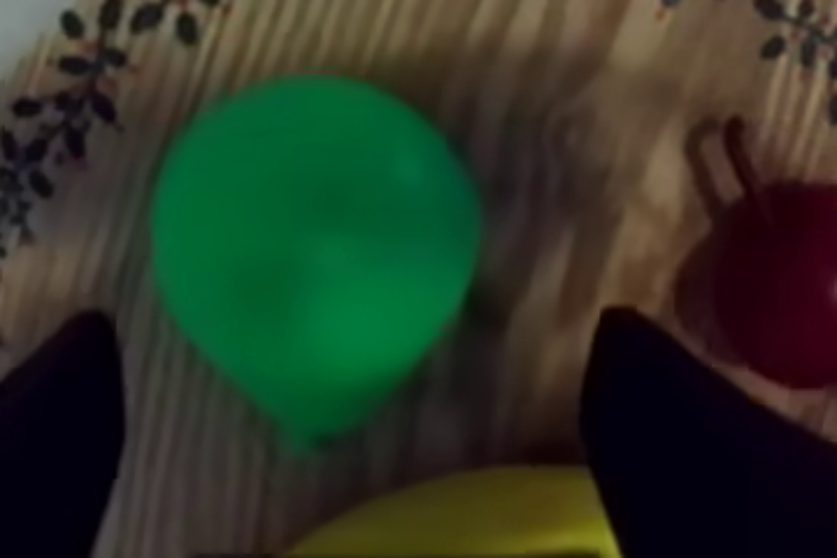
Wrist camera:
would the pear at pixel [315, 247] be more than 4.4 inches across no
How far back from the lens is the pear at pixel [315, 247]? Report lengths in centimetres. approx. 17.1 centimetres
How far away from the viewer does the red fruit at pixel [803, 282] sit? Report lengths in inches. approx. 7.3 inches
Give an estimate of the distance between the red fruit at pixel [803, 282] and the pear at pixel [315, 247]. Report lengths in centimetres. approx. 11.2 centimetres
